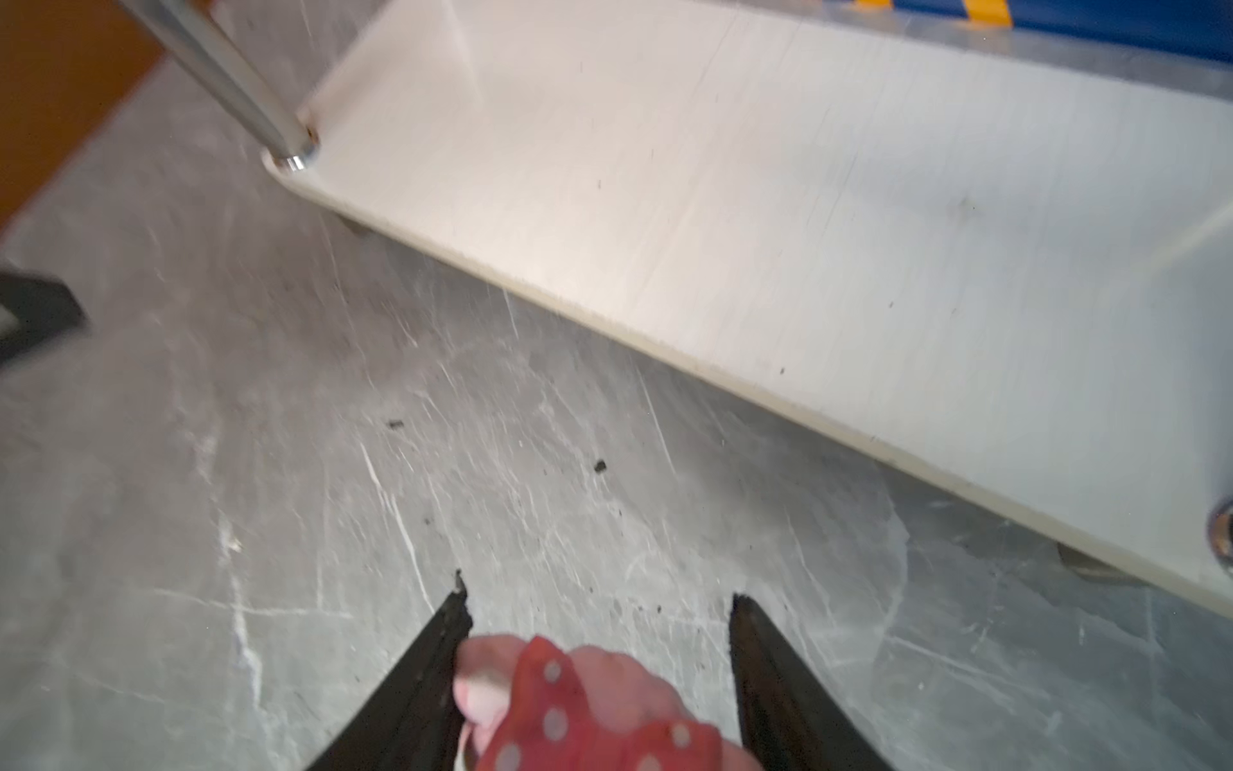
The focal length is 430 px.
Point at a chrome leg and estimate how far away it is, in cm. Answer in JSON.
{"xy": [186, 30], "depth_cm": 20.2}
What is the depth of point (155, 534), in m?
0.272
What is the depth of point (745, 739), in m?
0.084
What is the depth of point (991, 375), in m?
0.166
